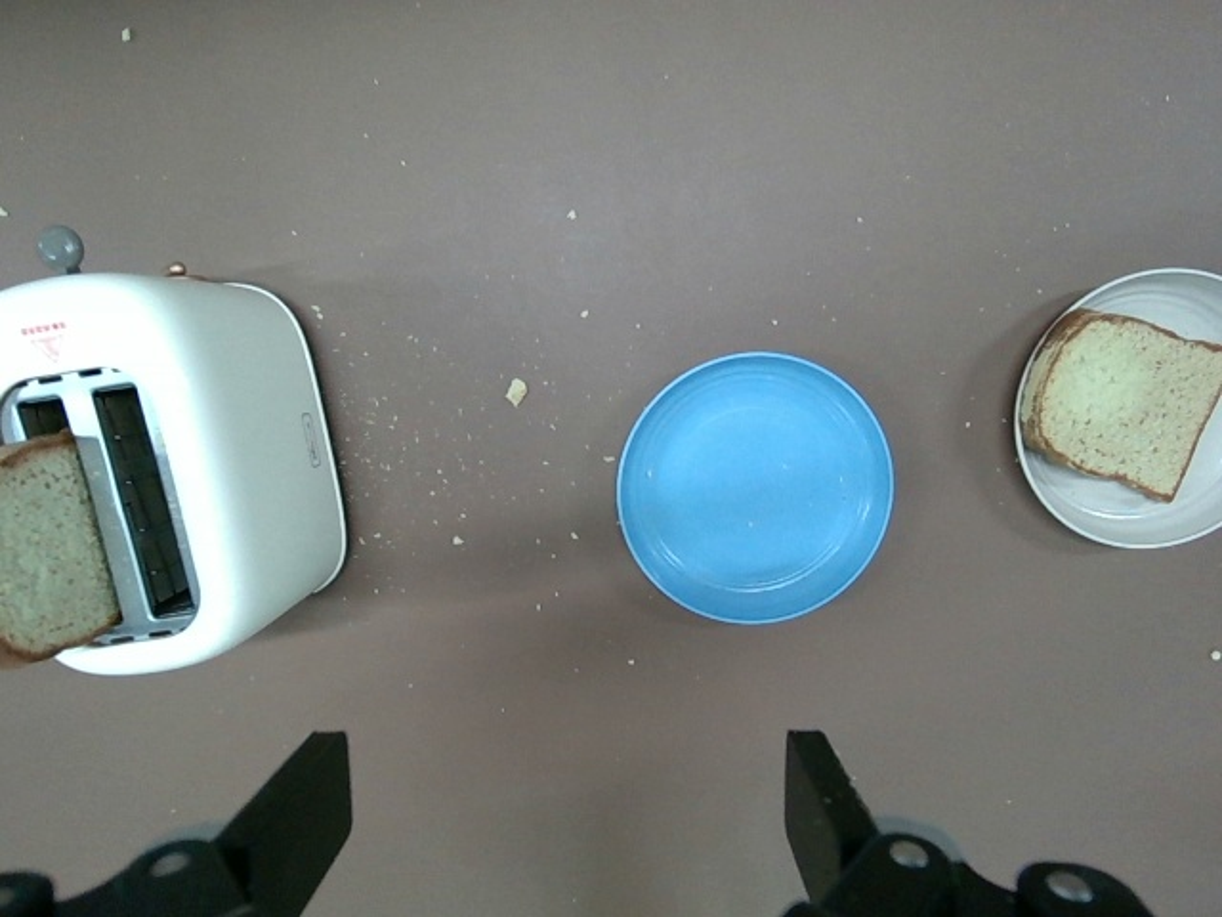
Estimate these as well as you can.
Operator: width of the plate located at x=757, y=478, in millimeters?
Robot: 199 millimeters.
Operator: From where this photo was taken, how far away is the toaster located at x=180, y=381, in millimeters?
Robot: 388 millimeters.
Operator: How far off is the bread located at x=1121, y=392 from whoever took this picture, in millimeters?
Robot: 511 millimeters.
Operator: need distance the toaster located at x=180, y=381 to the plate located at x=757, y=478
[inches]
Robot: 14.7 inches.
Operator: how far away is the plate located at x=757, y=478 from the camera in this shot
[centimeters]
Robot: 54.7 centimeters.
